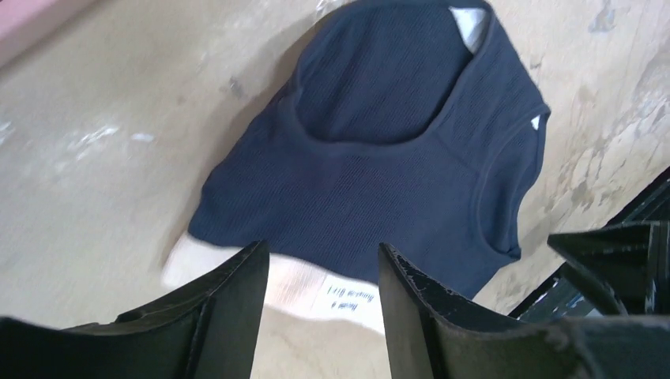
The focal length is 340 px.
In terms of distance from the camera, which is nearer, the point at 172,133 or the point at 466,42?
the point at 172,133

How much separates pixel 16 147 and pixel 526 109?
1.031ft

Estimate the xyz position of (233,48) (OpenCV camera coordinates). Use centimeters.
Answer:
(-5.4, -7.3, 17.3)

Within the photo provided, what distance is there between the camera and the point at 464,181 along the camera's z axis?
273 mm

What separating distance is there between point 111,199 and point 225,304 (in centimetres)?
12.6

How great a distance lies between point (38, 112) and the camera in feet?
0.49

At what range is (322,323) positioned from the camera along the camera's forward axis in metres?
0.27

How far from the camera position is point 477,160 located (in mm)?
268

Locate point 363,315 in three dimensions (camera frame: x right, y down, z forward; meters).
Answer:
(0.020, 0.105, 0.288)

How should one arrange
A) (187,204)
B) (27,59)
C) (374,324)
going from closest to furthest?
(27,59) < (187,204) < (374,324)

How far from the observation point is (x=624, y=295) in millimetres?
250

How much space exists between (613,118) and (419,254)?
24.7 cm

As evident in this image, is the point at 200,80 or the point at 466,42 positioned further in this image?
the point at 466,42

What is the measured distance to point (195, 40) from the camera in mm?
165

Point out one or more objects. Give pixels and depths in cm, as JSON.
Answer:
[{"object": "underwear", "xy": [379, 158], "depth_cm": 23.1}]

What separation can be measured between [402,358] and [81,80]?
174 millimetres

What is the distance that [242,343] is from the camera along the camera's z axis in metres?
0.11

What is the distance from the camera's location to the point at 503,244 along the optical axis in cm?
31.8
